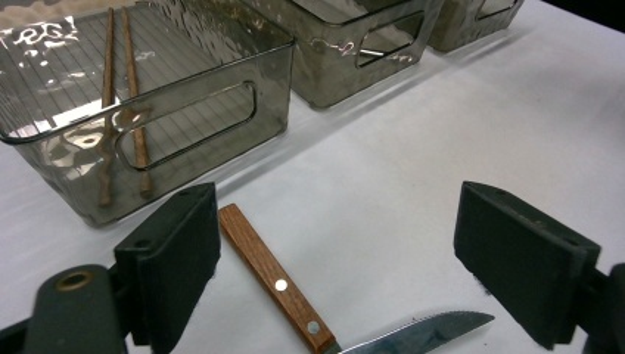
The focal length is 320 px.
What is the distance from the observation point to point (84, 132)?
5.61 inches

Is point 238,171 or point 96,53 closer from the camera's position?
point 238,171

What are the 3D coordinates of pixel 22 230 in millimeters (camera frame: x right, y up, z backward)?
(-167, -31, -183)

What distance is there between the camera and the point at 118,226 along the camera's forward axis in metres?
0.19

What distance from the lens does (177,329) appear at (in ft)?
0.23

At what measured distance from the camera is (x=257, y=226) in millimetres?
201

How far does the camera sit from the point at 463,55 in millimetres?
361

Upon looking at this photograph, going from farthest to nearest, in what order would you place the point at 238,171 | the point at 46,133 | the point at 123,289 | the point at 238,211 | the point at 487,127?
the point at 487,127
the point at 238,171
the point at 238,211
the point at 46,133
the point at 123,289

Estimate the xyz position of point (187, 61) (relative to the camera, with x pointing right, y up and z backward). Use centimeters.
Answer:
(-11.6, 10.9, -29.8)

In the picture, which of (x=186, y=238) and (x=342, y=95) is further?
(x=342, y=95)

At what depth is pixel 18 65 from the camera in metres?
0.27

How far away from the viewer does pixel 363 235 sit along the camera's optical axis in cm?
20.5

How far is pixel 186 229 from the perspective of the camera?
75 millimetres

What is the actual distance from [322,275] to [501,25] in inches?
15.59

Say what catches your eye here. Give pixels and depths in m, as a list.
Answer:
- knife (273, 279): 0.172 m

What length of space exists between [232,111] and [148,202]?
9.9cm

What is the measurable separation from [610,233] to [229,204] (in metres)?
0.27

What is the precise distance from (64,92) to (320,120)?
209 mm
